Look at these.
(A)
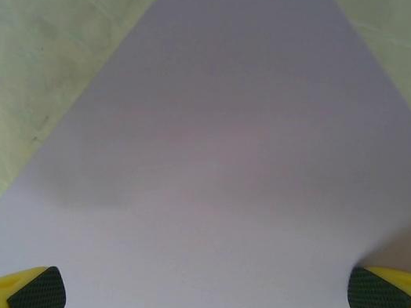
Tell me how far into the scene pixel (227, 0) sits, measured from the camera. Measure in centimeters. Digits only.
6.5
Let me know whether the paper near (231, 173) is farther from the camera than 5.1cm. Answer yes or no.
Yes
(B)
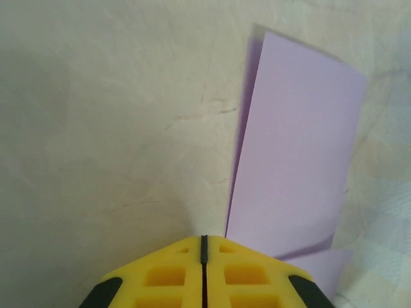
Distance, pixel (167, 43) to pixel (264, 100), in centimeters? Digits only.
4.9
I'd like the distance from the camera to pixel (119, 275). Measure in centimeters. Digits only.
6.5
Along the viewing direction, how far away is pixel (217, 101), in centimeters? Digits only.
9.3
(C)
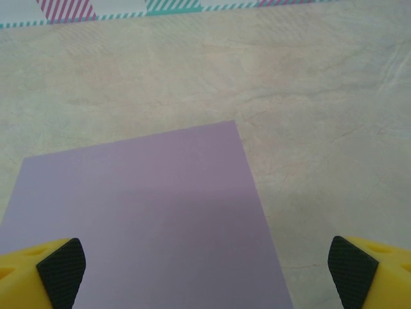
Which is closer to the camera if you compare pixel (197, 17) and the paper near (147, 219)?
paper near (147, 219)
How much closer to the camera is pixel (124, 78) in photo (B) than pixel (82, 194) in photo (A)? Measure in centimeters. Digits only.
3.3
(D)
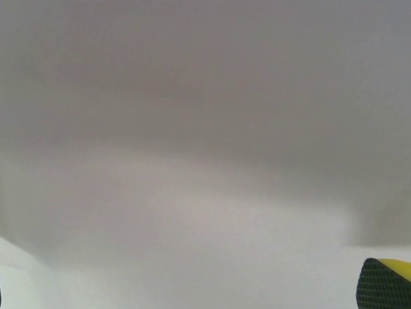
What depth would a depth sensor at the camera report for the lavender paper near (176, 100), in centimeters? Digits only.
8.9
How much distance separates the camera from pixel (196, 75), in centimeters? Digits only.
8.6
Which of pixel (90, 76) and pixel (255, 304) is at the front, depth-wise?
pixel (90, 76)
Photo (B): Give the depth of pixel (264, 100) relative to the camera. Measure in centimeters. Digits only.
10.8
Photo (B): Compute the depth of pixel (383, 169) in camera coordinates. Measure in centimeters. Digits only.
20.9
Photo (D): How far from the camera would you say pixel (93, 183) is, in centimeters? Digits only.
9.9
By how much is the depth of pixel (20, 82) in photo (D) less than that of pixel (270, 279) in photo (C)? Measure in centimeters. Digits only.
6.6
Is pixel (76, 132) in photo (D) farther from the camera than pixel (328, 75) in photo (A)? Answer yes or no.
Yes
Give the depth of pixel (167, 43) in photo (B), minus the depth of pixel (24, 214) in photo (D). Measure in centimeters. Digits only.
-2.5
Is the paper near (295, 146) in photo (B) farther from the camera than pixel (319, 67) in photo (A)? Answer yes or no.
Yes
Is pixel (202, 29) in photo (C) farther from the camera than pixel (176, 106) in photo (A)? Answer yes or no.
Yes
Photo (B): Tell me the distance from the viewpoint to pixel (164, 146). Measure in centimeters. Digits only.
8.3
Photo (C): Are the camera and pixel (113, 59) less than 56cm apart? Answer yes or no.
Yes
